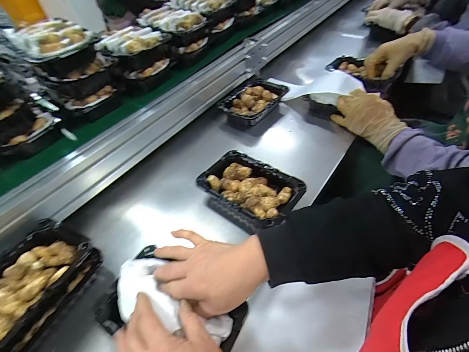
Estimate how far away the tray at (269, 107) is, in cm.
71.8
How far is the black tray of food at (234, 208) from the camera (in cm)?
50.9
